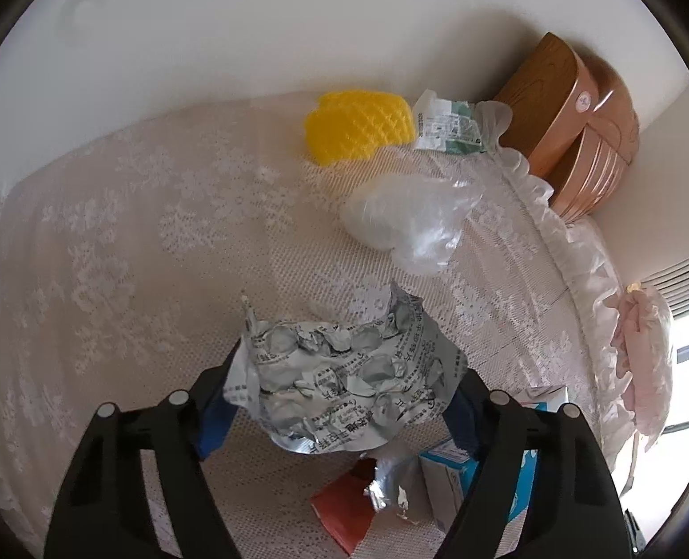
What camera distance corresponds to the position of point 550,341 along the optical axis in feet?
0.628

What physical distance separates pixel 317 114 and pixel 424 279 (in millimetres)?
133

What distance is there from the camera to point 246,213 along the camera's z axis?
16.2 centimetres

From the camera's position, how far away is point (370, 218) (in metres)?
0.151

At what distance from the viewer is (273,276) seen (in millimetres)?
151

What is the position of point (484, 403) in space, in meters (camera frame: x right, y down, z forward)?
(0.045, 0.039, 0.072)

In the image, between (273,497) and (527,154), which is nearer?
(273,497)

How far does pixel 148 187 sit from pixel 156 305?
9.0 centimetres

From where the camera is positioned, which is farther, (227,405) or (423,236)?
(423,236)

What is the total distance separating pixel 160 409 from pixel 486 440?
9.9 centimetres

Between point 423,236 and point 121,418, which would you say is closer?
point 121,418

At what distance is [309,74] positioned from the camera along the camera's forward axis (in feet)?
0.697

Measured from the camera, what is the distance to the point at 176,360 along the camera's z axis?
0.119 metres

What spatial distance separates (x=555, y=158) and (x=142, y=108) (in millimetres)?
538

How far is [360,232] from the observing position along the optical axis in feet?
0.521

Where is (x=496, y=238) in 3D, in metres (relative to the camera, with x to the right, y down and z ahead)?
(0.137, -0.037, 0.216)

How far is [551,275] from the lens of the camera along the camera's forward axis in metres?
0.223

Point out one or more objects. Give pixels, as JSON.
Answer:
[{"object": "yellow foam net", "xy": [358, 125]}, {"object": "crumpled foil blister sheet", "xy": [342, 382]}, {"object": "lace tablecloth", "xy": [120, 263]}]
